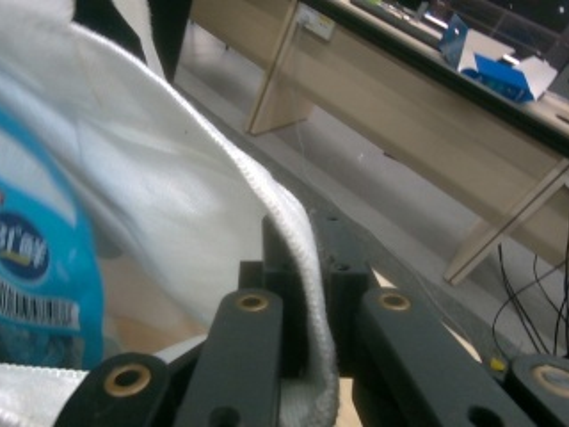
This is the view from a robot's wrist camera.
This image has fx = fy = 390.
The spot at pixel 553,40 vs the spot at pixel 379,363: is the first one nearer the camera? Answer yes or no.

No.

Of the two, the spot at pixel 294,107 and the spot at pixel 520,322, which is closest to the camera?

The spot at pixel 520,322.

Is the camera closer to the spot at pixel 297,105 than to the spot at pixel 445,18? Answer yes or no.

No.

